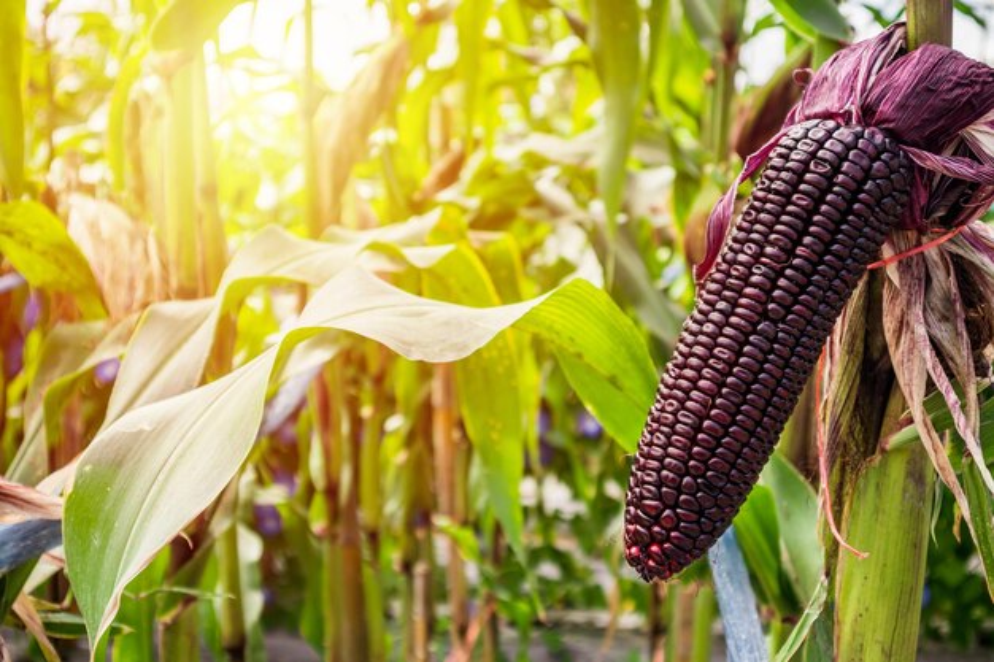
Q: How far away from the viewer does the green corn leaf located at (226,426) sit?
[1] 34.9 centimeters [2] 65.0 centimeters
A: 2
